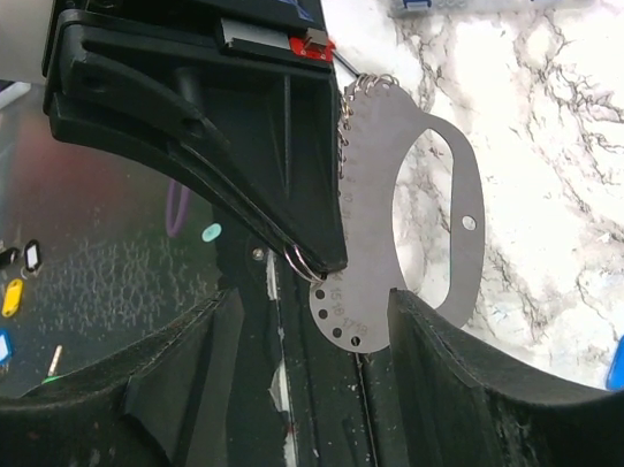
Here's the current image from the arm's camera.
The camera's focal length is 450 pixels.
What depth does the camera see the point at (518,75) at in meters? Round it. Just the number. 0.40
What depth does the camera see the point at (600,39) at in meters? Round it. Just the number. 0.38
What depth does the camera see the point at (71,314) at in meters? Round it. Just the number. 0.51
What depth does the camera see the point at (533,343) at in meters? Round it. Just the number. 0.32
What depth does the camera see the point at (275,458) at in meters? Round it. Just the number. 0.36
What depth does the camera see the point at (468,27) at in meters? Round it. Just the number. 0.44
